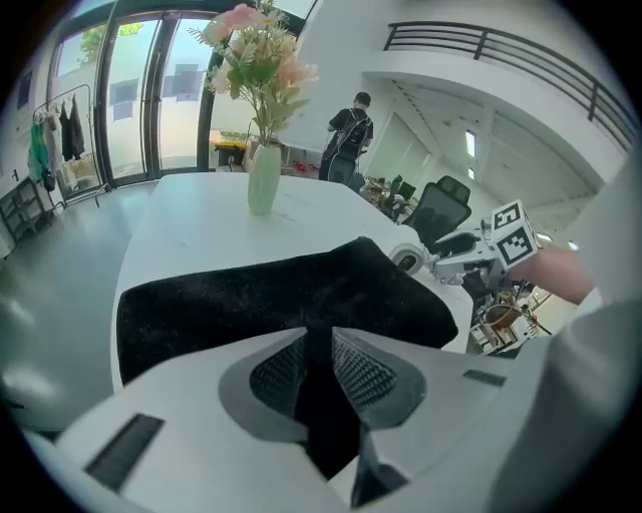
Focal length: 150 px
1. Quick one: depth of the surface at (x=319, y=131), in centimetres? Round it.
218
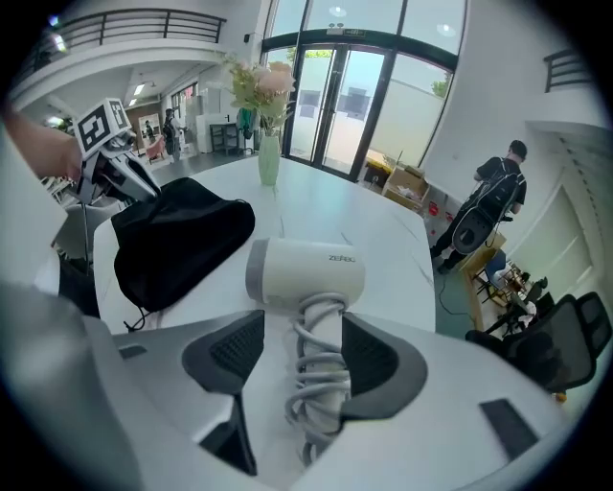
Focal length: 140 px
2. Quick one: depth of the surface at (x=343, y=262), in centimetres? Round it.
14
